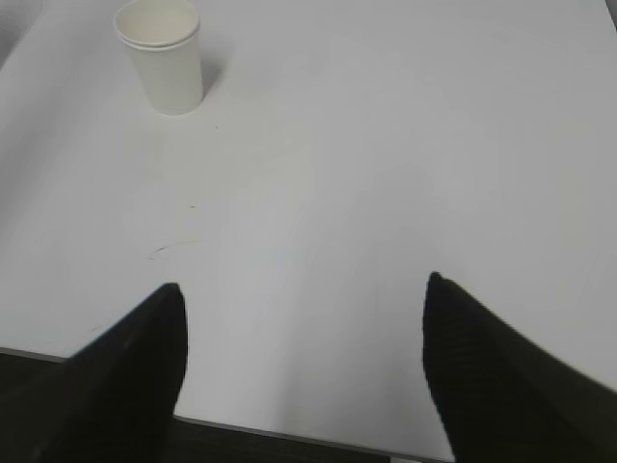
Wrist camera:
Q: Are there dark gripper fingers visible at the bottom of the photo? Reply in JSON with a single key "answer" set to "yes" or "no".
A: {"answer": "yes"}
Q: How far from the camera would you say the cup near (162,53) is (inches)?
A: 16.1 in or so.
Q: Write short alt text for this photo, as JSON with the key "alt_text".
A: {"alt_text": "A white cup-shaped object on a mostly bare white table, with two dark gripper fingers in the foreground"}
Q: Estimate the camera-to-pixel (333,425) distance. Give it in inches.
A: About 12.5 in.
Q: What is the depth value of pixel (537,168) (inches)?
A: Pixel (537,168) sits about 17.7 in away.
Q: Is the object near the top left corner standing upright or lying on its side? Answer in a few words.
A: standing upright
